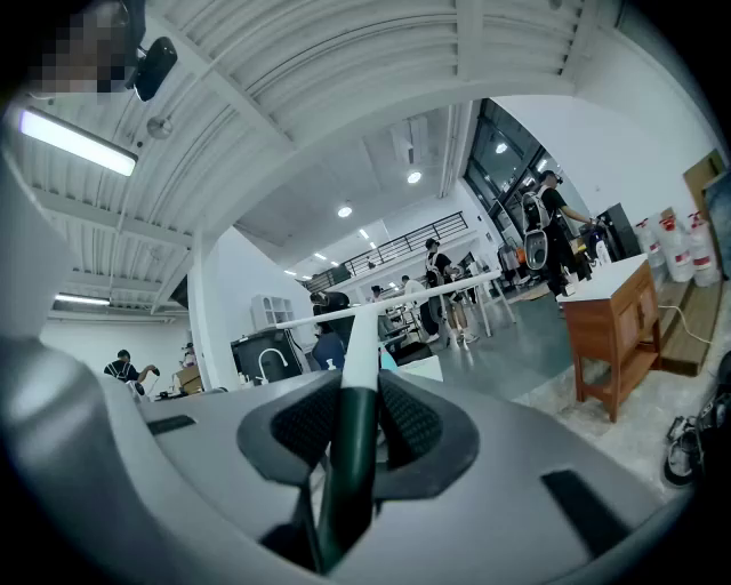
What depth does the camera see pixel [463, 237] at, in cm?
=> 551.6
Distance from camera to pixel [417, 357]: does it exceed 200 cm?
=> nope
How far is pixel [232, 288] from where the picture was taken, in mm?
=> 2566
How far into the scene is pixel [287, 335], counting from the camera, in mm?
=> 1824
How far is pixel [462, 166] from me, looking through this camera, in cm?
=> 420.9
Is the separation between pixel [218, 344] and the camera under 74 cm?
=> nope
